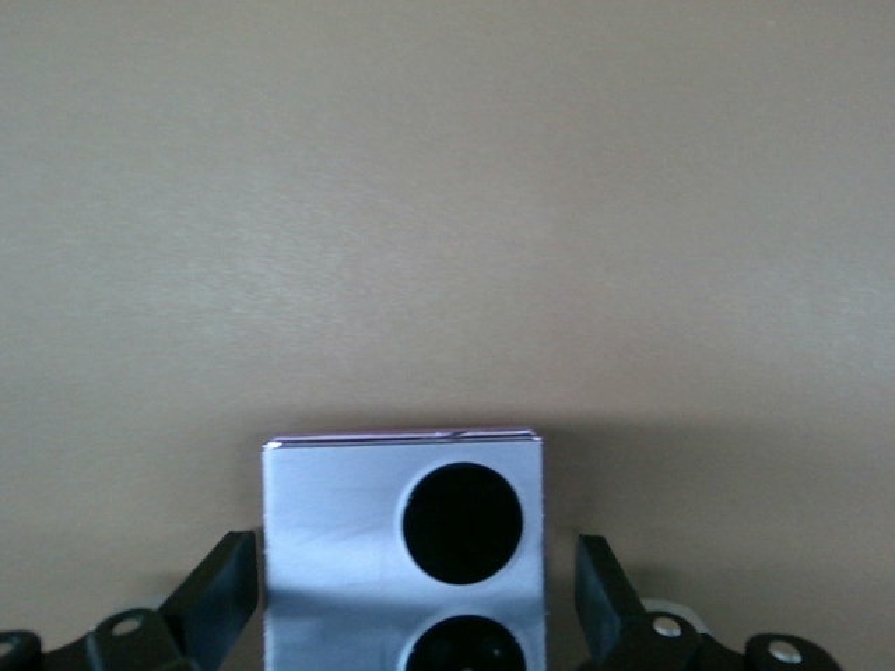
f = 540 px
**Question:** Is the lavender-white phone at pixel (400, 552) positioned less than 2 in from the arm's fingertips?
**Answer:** Yep

